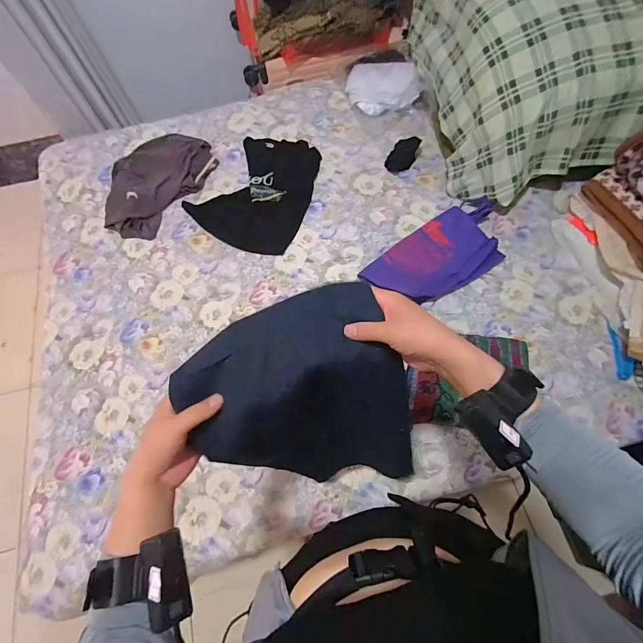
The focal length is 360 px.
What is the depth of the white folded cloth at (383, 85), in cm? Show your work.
Edge pixels: (344, 89), (421, 89)
Actual span: about 28.6 cm
Span in the image = 421 - 344 = 77 px
Distance = focal length * actual span / span in the image = 360 * 28.6 / 77 = 133.7 cm
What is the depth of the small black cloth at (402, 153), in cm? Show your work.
Edge pixels: (416, 136), (392, 173)
Actual span: about 15.3 cm
Span in the image = sqrt((416 - 392)^2 + (173 - 136)^2) = 44 px
Distance = focal length * actual span / span in the image = 360 * 15.3 / 44 = 125.2 cm
